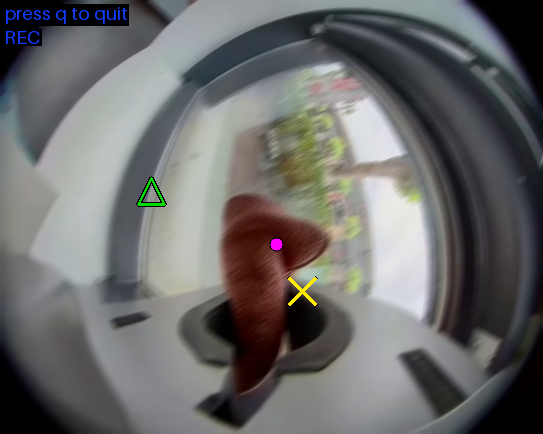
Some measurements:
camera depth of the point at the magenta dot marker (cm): 6.6
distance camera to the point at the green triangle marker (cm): 29.6
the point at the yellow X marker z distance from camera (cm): 6.2
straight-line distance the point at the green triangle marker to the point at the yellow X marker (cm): 45.1
